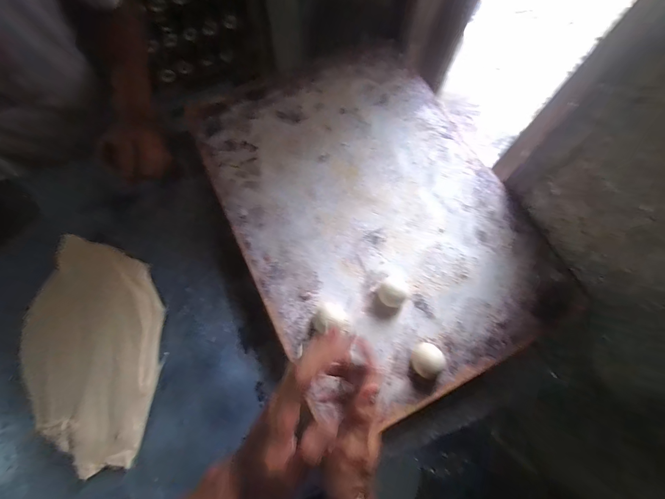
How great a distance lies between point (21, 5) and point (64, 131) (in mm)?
223

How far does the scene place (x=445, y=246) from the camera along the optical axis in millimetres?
505

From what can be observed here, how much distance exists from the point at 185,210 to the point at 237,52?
1.431 m

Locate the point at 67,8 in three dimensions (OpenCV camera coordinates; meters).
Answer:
(-0.440, -0.401, 0.532)

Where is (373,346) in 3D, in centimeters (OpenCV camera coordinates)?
(5.8, 13.6, 45.1)

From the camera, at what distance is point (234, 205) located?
20.34 inches

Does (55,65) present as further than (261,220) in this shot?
Yes

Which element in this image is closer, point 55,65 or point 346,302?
point 346,302

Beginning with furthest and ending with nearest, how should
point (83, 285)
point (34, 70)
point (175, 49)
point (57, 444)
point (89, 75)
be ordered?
point (175, 49) > point (89, 75) > point (34, 70) > point (83, 285) > point (57, 444)

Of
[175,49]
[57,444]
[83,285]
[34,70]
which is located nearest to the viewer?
[57,444]

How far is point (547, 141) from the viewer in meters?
0.444

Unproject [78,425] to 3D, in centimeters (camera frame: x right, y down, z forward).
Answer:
(-34.0, 23.5, 42.8)

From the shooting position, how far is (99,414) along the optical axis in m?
0.435

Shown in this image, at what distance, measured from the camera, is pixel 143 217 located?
556 mm

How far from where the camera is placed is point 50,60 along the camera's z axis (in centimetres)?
56.0

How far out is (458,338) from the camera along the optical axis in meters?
0.453

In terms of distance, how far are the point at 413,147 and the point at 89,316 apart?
591mm

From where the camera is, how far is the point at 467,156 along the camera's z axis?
0.557 m

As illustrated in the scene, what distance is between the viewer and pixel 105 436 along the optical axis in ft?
1.404

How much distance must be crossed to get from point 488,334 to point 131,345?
0.517 meters

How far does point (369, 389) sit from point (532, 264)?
1.174 ft

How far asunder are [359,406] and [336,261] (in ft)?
0.782

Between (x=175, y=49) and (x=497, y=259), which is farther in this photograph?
(x=175, y=49)
